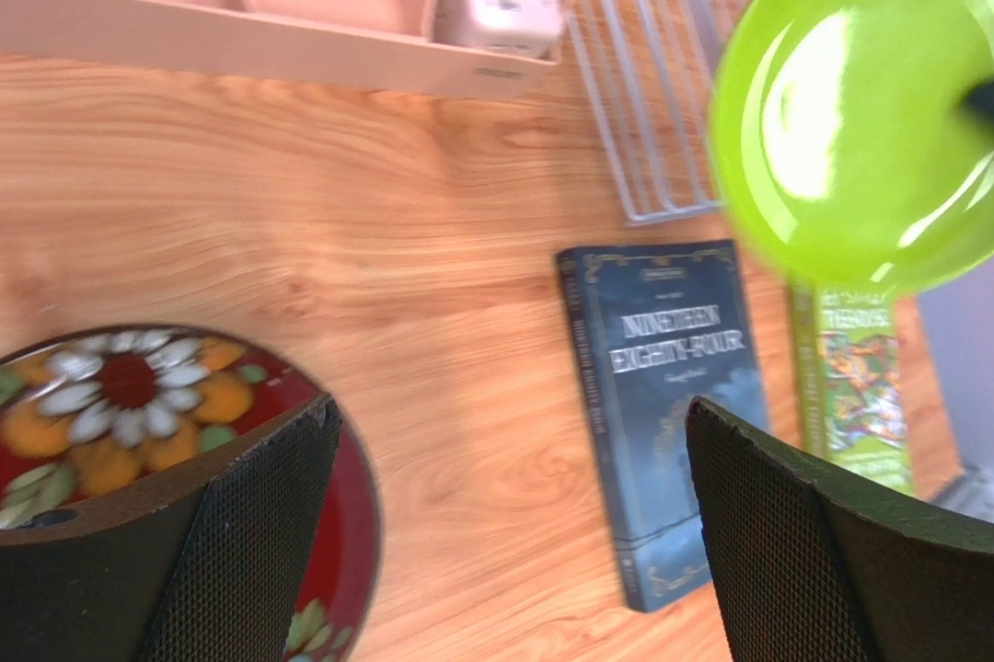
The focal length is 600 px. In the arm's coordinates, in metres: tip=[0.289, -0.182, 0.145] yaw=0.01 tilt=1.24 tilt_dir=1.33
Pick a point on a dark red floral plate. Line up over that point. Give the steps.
Dark red floral plate: at (96, 428)
Going straight down, the gripper lands at: (327, 452)
Offset right in the image ≈ -0.085 m
Offset up in the image ≈ 0.002 m
Image right, in the arm's axes = (cos(yaw), sin(yaw)) = (cos(0.01), sin(0.01)) = (1.000, 0.010)
Image up, in the arm's axes = (-sin(yaw), cos(yaw)) = (-0.010, 1.000)
Move = offset right × image right + offset up × image up = -0.085 × (1.000, 0.010) + 0.002 × (-0.010, 1.000) = (-0.085, 0.001) m
New position = tip + move = (0.289, -0.182) + (-0.085, 0.001) = (0.204, -0.181) m
Distance to move = √((-0.085)² + 0.001²) = 0.085 m
Lined up already (within 0.02 m)? 0.085 ≥ 0.02, so no
